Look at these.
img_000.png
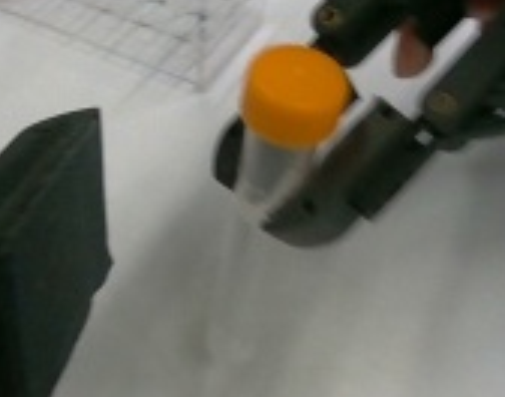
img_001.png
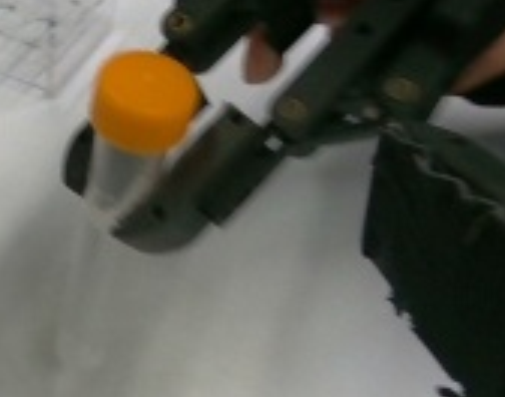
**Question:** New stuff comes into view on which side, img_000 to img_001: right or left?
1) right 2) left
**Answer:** 1)

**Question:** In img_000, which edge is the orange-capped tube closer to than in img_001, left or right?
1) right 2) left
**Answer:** 1)

